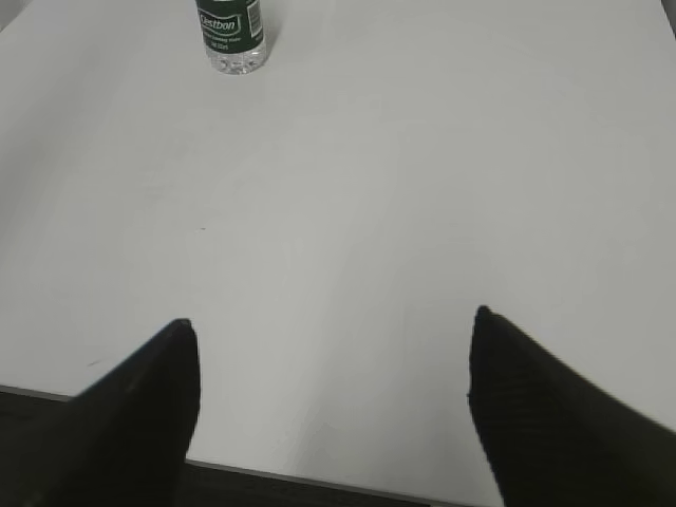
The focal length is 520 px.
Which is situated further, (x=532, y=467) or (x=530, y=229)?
(x=530, y=229)

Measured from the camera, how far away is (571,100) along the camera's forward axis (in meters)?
0.507

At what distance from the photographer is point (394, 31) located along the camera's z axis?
565mm

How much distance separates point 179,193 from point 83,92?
0.534 ft

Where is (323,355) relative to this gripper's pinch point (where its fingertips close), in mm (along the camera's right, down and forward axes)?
(-10, 56, 227)

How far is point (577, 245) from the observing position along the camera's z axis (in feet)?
1.334

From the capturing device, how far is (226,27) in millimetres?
443

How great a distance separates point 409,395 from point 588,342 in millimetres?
132

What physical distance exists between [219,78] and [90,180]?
160mm

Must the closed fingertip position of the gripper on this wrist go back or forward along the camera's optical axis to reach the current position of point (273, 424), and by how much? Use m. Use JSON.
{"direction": "forward", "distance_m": 0.200}

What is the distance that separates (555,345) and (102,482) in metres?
0.338

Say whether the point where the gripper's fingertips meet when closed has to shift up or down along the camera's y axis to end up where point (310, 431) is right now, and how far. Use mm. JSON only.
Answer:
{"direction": "down", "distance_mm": 95}

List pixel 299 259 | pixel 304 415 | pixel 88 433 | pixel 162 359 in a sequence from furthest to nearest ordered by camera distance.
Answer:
pixel 299 259, pixel 304 415, pixel 162 359, pixel 88 433

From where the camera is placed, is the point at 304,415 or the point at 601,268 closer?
the point at 304,415

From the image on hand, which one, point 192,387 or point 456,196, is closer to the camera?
point 192,387

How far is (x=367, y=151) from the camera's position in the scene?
1.510 feet

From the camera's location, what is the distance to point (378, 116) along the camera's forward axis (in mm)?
486

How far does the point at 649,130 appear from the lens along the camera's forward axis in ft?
1.591

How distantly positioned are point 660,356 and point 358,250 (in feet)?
0.720

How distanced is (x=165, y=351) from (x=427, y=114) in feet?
1.403

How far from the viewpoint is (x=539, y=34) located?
0.568 meters

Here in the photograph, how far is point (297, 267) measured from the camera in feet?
1.271

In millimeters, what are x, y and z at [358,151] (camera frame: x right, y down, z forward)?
(16, -74, 460)

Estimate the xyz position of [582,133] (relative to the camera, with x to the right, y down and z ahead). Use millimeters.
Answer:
(223, -93, 481)

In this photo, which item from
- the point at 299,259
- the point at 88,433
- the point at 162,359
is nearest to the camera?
the point at 88,433

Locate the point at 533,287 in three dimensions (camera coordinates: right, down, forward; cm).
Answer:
(14.2, 3.9, 38.3)

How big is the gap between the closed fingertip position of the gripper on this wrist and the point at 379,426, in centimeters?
22.4
